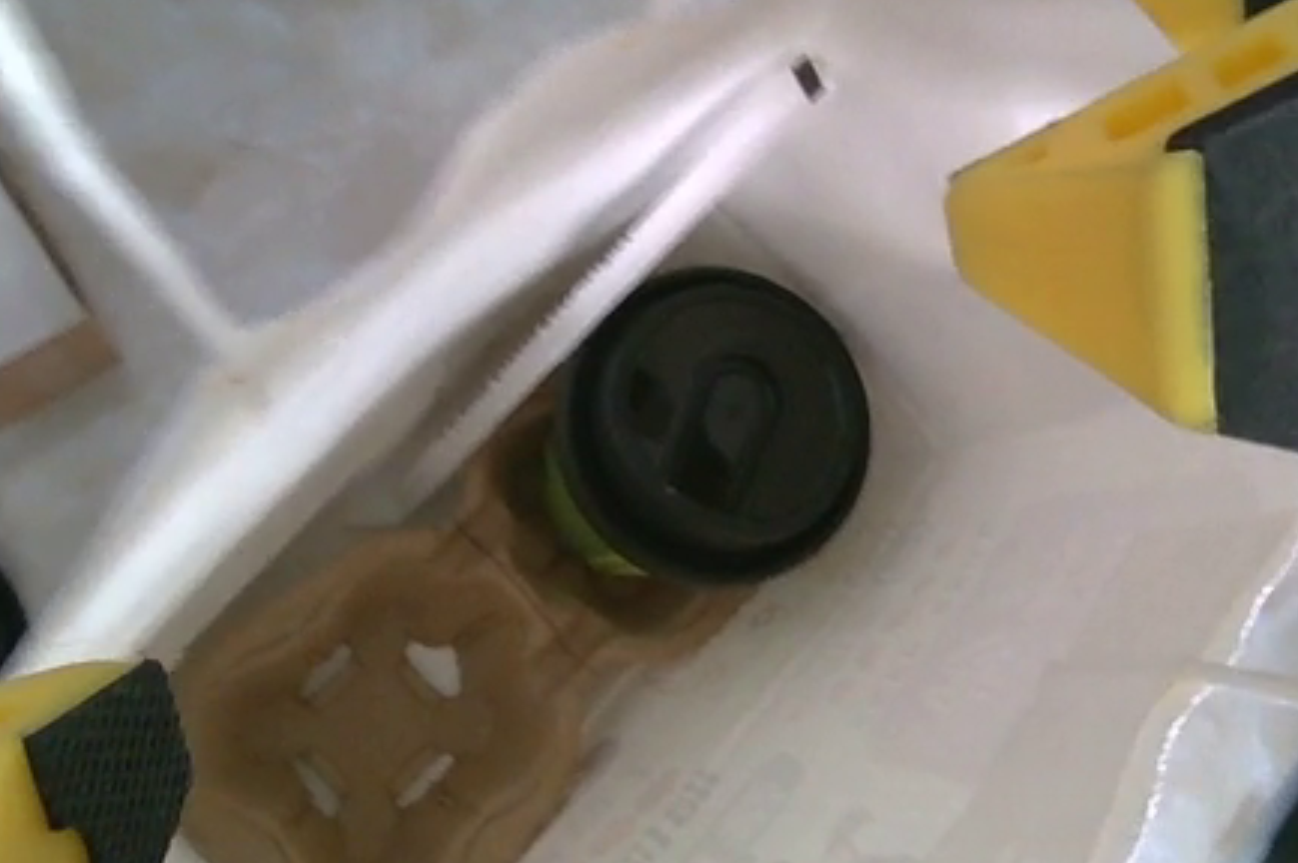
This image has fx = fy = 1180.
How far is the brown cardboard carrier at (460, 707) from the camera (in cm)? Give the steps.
Real size ≈ 10.0 cm
Endpoints: (320, 567), (559, 806)
Size in the image = sqrt((559 - 320)^2 + (806 - 567)^2) = 338 px
Distance = focal length * real size / size in the image = 1180 * 10.0 / 338 = 34.9 cm
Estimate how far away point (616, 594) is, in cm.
37.9
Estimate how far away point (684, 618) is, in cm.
37.7
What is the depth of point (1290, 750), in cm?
48.8
